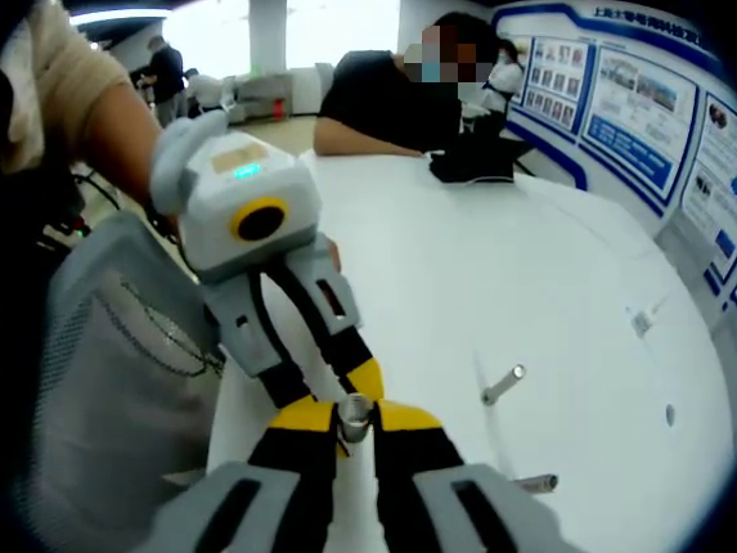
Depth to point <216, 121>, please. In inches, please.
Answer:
About 4.2 inches
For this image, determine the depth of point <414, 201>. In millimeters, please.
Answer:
About 453 millimeters
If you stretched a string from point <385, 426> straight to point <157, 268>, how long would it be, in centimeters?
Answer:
About 21.0 centimeters
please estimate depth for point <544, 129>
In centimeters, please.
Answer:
About 233.2 centimeters
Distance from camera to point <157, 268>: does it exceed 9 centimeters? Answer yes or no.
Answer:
Yes
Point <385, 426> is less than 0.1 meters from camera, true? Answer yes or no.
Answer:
Yes
